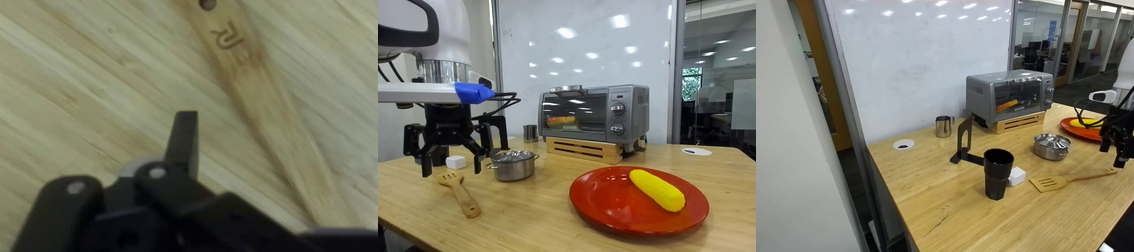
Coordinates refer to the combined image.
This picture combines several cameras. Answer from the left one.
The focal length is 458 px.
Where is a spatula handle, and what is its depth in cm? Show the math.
Location: (271, 101)
Opposite edges: (242, 111), (285, 88)
Span in pixels = √((285 - 242)² + (111 - 88)²) = 49 px
Real span ≈ 2.3 cm
Depth = focal length · real span / span in pixels = 458 · 2.3 / 49 = 21.5 cm
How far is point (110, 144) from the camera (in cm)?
23.0
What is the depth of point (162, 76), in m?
0.219
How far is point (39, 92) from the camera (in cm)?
21.8
